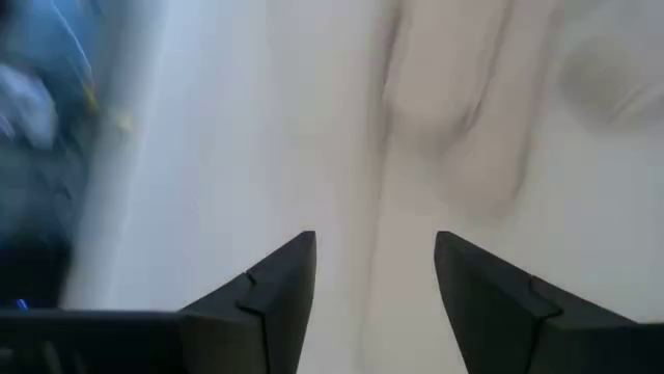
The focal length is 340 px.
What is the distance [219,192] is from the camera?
32.3 cm

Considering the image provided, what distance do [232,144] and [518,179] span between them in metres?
0.248

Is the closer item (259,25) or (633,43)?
(633,43)

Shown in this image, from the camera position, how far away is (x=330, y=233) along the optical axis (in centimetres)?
27.9

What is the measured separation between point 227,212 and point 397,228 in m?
0.159

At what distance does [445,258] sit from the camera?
94 millimetres

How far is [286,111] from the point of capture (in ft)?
1.011

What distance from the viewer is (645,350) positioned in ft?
0.126

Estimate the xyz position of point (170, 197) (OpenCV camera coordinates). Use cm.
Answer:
(-16.5, 0.7, 33.5)

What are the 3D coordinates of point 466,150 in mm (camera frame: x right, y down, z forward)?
(94, -29, 239)

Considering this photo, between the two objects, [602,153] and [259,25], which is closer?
[602,153]

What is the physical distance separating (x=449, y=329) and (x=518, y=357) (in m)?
0.203

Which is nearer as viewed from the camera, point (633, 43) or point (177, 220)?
point (633, 43)

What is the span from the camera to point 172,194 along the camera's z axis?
0.335m

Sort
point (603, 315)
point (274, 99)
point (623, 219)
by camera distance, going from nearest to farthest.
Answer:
point (603, 315) → point (623, 219) → point (274, 99)

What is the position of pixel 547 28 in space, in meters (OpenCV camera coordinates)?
(0.149, -0.114, 0.234)

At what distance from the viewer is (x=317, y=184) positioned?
0.957ft

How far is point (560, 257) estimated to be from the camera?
0.732 feet

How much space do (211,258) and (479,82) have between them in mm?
269

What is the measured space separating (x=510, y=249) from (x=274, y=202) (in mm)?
196

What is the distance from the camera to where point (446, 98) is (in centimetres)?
23.4

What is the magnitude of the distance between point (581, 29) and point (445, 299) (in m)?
0.255

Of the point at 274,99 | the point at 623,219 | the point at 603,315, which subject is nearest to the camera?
the point at 603,315
